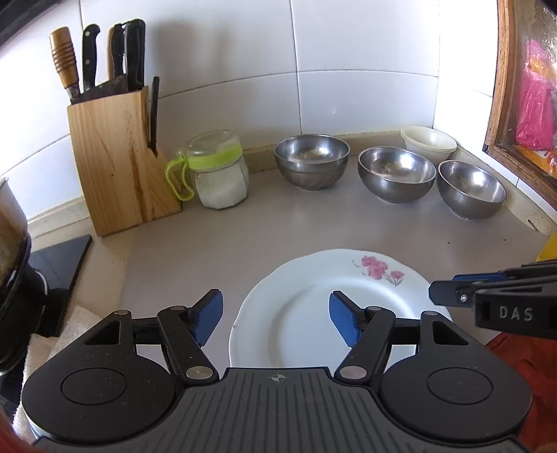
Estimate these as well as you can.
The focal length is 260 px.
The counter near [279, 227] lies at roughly thirty-three centimetres from the camera.
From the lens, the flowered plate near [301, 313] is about twenty-two centimetres away.
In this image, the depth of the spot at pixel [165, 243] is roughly thirty-three centimetres.
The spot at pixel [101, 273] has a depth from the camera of thirty centimetres.
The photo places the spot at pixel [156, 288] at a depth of twenty-seven centimetres.
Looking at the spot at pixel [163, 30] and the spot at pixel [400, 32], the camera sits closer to the spot at pixel [163, 30].
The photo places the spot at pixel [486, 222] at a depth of thirty centimetres.
